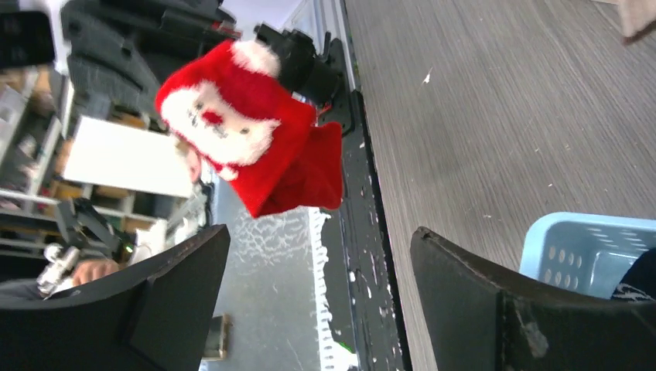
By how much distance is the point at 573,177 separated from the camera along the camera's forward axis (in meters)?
0.266

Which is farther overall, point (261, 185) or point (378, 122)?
point (378, 122)

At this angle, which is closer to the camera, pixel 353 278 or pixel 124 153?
pixel 353 278

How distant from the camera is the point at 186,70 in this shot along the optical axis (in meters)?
0.175

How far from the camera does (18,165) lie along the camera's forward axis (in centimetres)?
303.3

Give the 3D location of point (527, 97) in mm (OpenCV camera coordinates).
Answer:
(190, -86, 310)

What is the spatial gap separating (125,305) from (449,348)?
9.1 centimetres

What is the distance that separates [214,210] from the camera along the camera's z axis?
81.2 cm

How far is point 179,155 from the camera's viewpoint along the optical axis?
372.1 cm

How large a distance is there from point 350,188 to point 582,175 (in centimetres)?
26.2

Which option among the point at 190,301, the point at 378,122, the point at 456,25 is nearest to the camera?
the point at 190,301

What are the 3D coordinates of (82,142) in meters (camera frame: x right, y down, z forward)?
(-2.335, -0.456, 3.202)

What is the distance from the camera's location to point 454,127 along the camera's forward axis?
36.3 centimetres

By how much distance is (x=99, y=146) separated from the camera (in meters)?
3.279

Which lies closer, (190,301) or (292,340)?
(190,301)

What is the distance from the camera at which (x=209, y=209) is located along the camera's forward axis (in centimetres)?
82.3

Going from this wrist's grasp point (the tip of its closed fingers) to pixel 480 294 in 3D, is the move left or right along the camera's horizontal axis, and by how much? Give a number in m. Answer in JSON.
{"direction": "right", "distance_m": 0.042}

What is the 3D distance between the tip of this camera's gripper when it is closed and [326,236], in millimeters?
328

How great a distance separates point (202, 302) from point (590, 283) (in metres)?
0.264

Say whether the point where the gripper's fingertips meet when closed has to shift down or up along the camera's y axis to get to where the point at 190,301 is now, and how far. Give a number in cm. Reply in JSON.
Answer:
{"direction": "down", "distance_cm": 1.8}

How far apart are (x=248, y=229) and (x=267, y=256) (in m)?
0.098

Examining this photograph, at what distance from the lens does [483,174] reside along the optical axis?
32.4 cm

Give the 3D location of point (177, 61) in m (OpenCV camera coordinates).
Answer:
(-0.094, -0.083, 0.214)

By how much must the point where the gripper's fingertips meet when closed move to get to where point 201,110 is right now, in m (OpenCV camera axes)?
(-0.060, -0.059, 0.021)

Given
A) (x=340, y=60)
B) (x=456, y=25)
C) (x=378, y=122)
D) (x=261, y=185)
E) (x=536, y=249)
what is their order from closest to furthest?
(x=261, y=185), (x=536, y=249), (x=456, y=25), (x=378, y=122), (x=340, y=60)

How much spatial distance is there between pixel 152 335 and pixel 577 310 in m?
0.089
